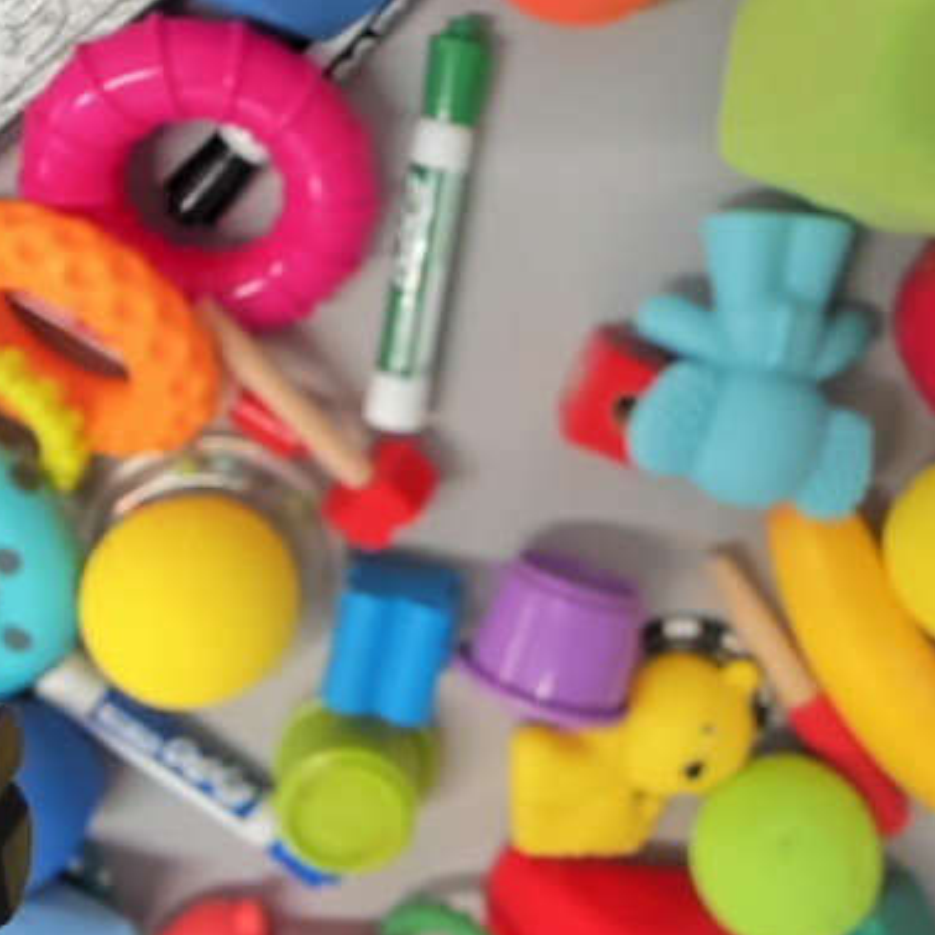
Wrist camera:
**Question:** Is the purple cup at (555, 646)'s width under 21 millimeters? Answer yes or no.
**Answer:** No

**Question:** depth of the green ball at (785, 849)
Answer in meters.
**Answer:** 0.391

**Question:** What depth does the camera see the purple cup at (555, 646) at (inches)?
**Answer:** 14.9

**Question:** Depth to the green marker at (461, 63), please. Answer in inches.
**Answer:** 13.9

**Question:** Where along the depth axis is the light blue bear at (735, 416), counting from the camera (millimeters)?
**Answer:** 359

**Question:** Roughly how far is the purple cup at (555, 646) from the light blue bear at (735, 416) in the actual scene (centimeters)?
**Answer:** 8.9

